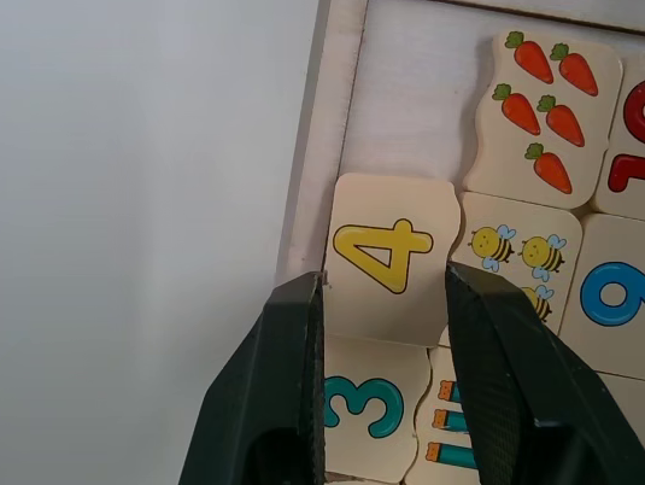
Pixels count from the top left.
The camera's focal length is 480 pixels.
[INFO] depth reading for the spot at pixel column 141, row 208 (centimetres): 12
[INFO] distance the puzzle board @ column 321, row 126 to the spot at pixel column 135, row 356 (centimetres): 8
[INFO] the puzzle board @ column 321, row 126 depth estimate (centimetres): 11
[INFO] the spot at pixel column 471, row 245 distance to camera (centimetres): 11
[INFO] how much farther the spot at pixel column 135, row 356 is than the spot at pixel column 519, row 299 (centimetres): 5
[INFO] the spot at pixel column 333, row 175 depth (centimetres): 11
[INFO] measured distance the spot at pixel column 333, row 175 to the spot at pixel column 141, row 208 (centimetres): 5
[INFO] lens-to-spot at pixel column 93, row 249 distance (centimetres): 12
